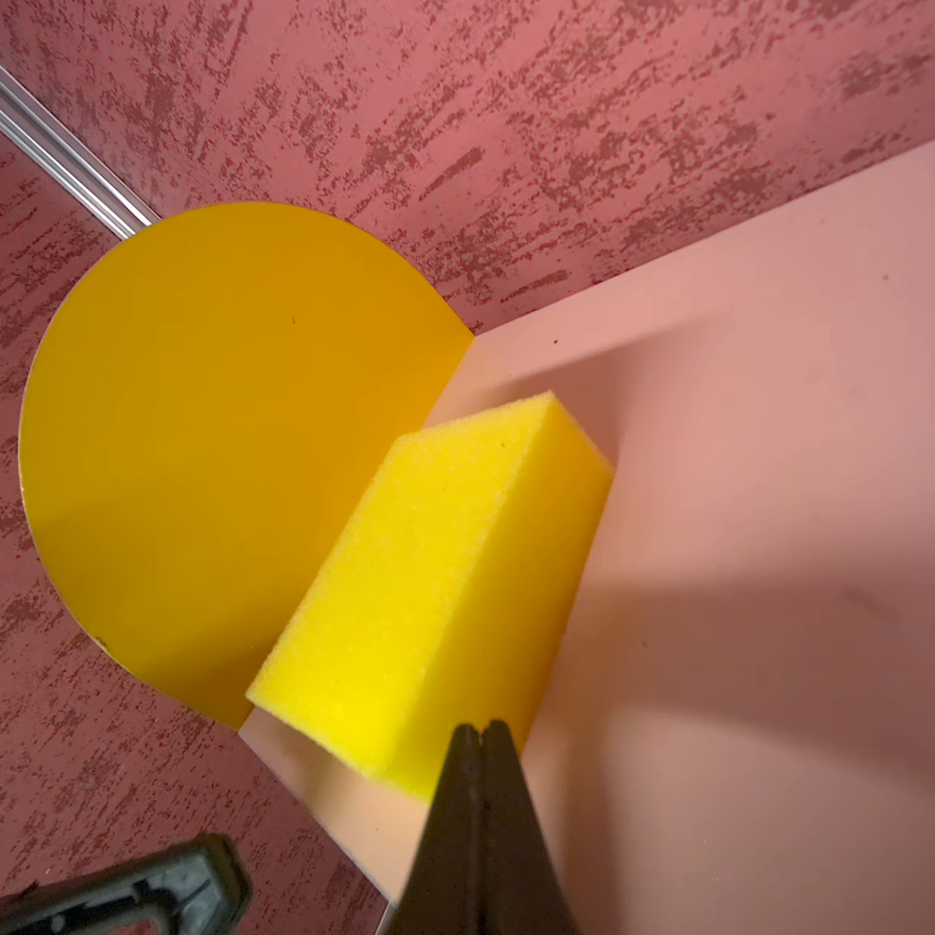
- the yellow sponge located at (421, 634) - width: 3.3 inches
